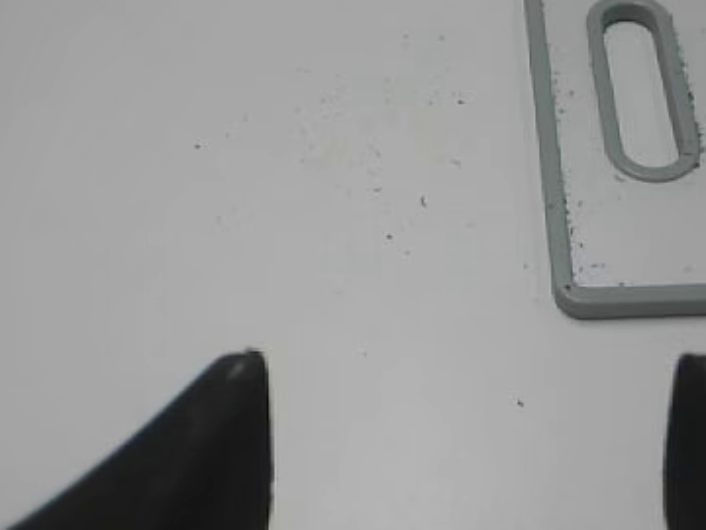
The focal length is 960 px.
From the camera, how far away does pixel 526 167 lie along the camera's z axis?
408 millimetres

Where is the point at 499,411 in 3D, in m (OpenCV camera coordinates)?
(0.053, 0.053, 0.353)

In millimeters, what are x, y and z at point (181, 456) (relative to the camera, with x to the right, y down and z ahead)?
(-18, 20, 105)

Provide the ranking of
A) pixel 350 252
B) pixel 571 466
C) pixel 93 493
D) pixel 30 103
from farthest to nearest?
1. pixel 30 103
2. pixel 350 252
3. pixel 571 466
4. pixel 93 493

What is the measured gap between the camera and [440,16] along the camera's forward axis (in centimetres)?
46.2

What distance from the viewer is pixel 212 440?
0.11 meters

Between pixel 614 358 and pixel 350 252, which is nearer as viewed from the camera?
pixel 614 358

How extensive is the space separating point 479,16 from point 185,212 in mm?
170

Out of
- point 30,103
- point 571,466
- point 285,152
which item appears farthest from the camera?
point 30,103

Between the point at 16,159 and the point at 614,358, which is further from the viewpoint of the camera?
the point at 16,159

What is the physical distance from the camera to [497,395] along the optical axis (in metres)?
0.36

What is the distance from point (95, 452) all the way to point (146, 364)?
292mm

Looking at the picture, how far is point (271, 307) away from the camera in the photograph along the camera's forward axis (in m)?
0.39

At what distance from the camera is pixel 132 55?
1.550 ft

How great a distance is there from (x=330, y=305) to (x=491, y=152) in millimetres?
99

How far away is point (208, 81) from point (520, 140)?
15.1 cm

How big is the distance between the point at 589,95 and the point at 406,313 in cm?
13.4

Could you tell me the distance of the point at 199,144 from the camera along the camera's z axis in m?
0.44

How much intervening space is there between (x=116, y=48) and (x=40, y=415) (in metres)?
0.19

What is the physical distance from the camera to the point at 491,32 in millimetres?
452

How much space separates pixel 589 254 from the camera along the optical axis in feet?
1.23

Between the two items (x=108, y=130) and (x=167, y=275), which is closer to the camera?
(x=167, y=275)

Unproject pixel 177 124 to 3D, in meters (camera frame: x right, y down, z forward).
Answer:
(-0.080, -0.064, 0.445)
